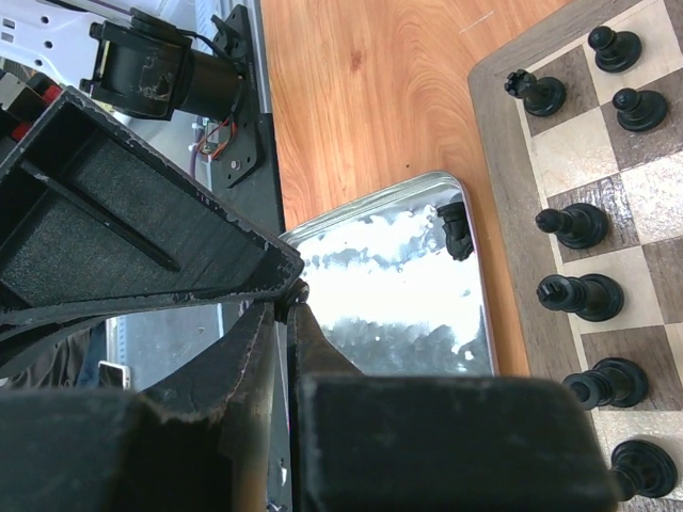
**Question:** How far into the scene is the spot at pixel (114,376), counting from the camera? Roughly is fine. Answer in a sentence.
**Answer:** I'd say 724 mm.

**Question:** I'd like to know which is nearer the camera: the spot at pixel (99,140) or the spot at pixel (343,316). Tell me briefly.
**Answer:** Going with the spot at pixel (99,140).

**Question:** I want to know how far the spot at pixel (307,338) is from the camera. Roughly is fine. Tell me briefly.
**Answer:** 106 mm.

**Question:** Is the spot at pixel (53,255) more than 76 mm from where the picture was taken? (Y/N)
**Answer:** Y

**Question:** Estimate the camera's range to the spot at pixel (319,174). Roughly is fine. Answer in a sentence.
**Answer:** I'd estimate 381 mm.

